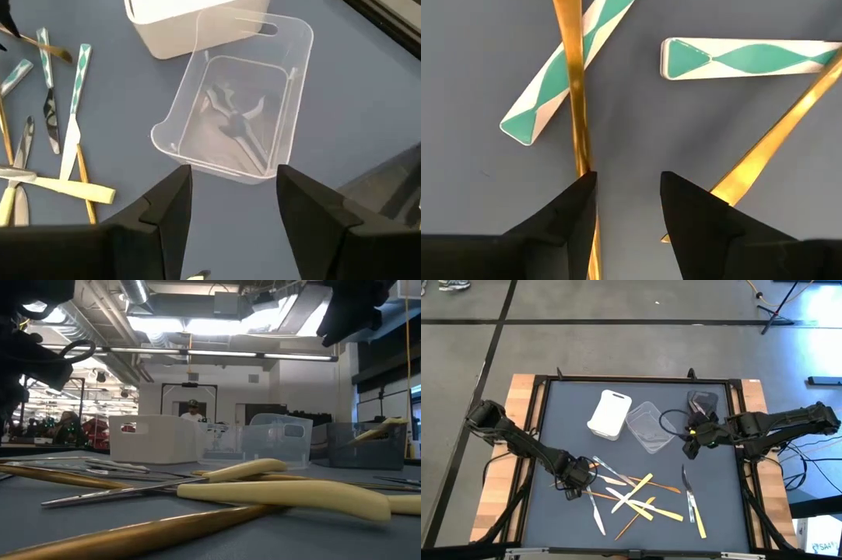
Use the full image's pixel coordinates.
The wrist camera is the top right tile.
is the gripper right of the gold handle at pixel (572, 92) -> yes
